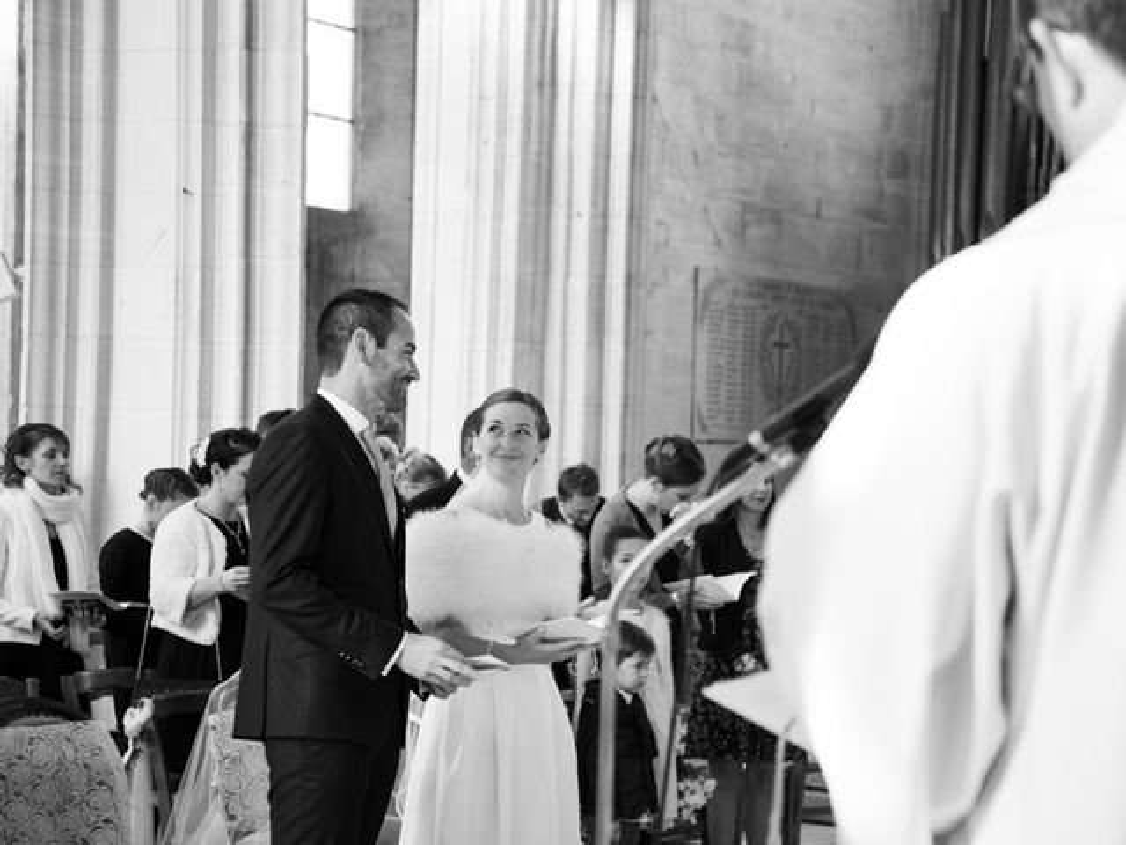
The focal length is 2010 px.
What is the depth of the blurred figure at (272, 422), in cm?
754.5
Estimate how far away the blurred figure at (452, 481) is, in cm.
645.9
